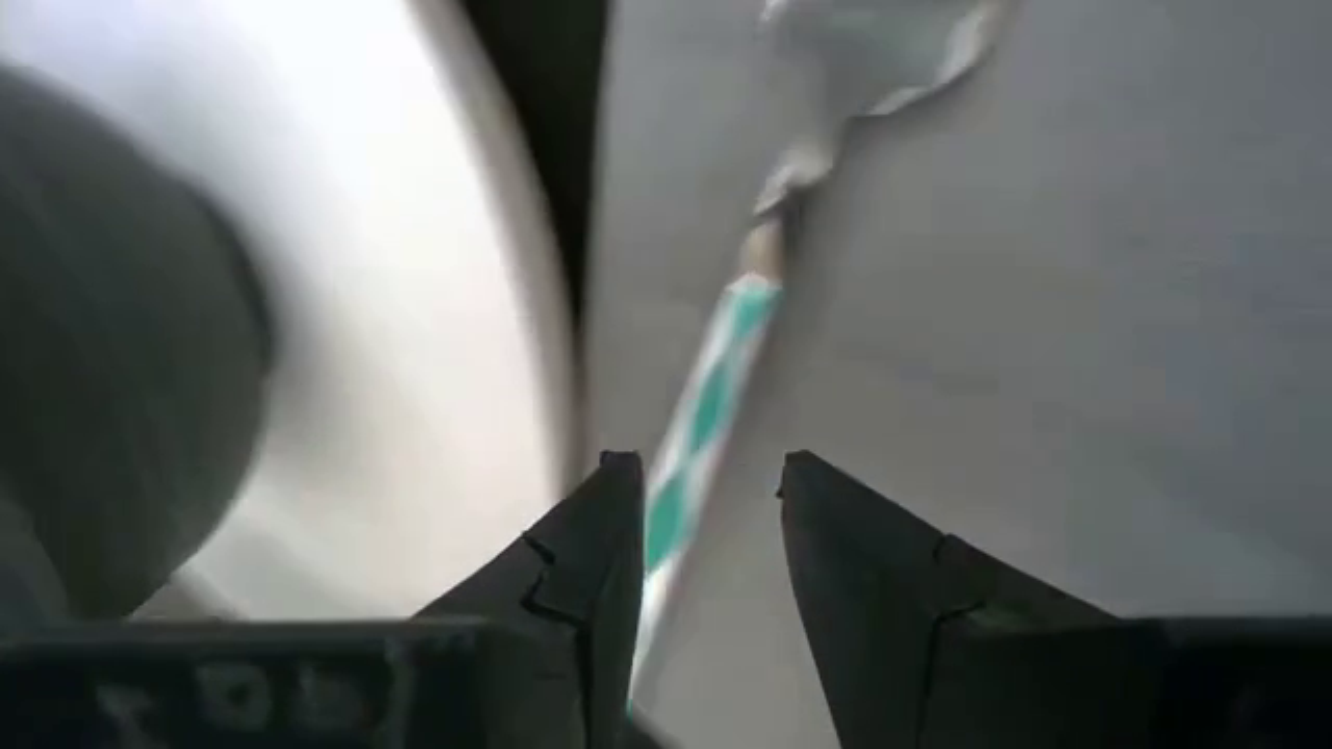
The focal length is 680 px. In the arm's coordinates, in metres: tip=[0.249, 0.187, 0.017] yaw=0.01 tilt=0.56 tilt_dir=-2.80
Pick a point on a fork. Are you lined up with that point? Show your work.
Fork: pixel (716, 396)
Spot straight below the gripper: (781, 418)
Error right in the image ≈ -0.013 m
Error up in the image ≈ 0.000 m
Image right, in the arm's axes = (cos(yaw), sin(yaw)) = (cos(0.01), sin(0.01)) = (1.000, 0.010)
Image up, in the arm's axes = (-sin(yaw), cos(yaw)) = (-0.010, 1.000)
Move = error right × image right + error up × image up = -0.013 × (1.000, 0.010) + 0.000 × (-0.010, 1.000) = (-0.013, 0.000) m
New position = tip + move = (0.249, 0.187) + (-0.013, 0.000) = (0.236, 0.187) m
Length of the move = √((-0.013)² + 0.000²) = 0.013 m
Lined up (within 0.02 m)? 0.013 < 0.02, so yes
